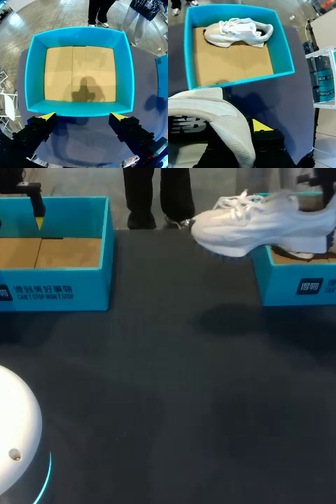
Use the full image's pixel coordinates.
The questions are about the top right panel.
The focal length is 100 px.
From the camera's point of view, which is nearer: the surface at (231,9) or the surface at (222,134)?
the surface at (222,134)
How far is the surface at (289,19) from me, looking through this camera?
1750 mm
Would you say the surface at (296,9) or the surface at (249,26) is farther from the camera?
the surface at (296,9)
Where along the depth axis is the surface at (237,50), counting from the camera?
439 mm
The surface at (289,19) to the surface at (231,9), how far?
1967 mm
